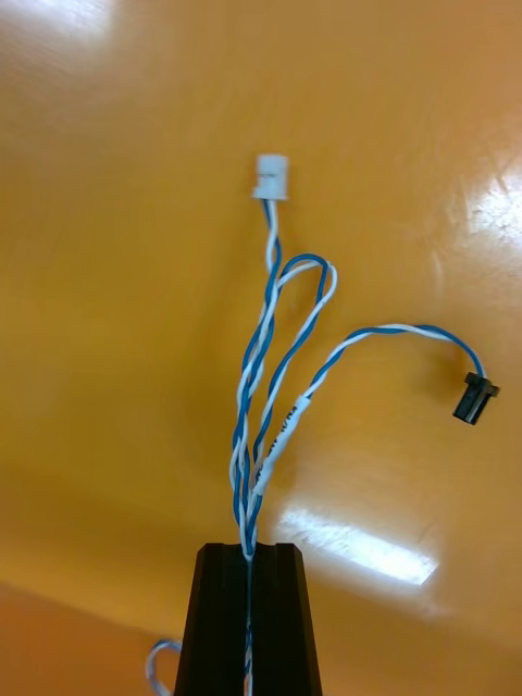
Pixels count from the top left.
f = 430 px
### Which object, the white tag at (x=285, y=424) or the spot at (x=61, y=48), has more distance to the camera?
white tag at (x=285, y=424)

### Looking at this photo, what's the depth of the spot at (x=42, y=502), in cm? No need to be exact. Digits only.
13

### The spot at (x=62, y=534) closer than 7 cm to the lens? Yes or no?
No.

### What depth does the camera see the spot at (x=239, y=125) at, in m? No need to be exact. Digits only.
0.09

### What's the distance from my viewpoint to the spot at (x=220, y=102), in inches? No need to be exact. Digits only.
3

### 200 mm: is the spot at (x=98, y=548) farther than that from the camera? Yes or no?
No.

